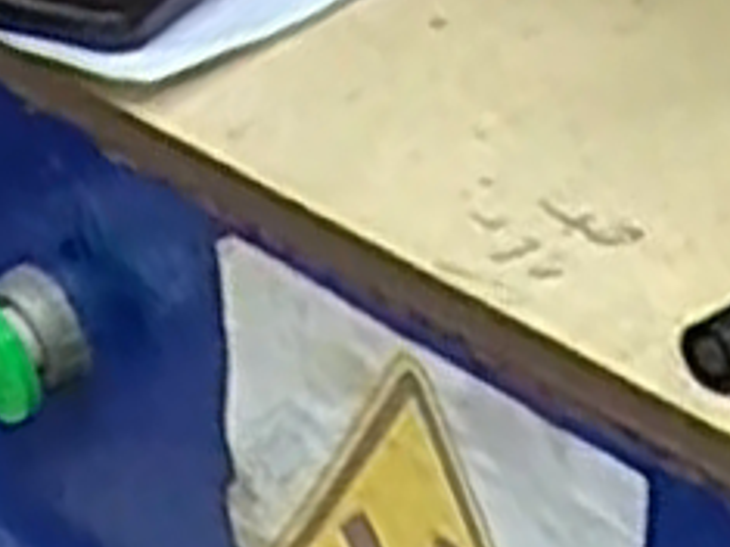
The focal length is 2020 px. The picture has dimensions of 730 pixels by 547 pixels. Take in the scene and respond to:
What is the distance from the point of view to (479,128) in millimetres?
517

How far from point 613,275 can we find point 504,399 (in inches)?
2.04

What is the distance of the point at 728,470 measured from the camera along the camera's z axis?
0.394 metres

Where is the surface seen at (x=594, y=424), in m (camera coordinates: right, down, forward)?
(0.045, 0.030, 0.410)

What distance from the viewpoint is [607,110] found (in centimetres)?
52.7

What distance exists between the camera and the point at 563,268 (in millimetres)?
472

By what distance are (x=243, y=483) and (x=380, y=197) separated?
0.084 metres

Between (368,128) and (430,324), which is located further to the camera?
(368,128)

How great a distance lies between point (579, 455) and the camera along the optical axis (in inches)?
16.68

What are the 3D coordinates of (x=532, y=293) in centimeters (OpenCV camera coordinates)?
(3.8, 0.5, 46.6)

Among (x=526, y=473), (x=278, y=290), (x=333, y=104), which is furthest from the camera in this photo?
(x=333, y=104)

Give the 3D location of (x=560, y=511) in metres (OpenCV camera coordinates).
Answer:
(0.041, 0.050, 0.435)

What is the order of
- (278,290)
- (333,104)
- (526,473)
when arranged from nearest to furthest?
(526,473)
(278,290)
(333,104)

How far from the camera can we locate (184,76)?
0.544 meters

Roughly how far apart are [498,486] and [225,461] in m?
0.106

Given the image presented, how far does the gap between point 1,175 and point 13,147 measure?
0.058 feet

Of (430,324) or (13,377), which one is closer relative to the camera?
(430,324)

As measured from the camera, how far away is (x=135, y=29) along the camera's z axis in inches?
21.53

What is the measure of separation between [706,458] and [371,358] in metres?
0.096

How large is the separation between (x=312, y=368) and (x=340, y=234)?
0.110 feet

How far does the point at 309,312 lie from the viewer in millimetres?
480

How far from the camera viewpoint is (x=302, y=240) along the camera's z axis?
0.473m

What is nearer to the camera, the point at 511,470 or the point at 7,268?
the point at 511,470
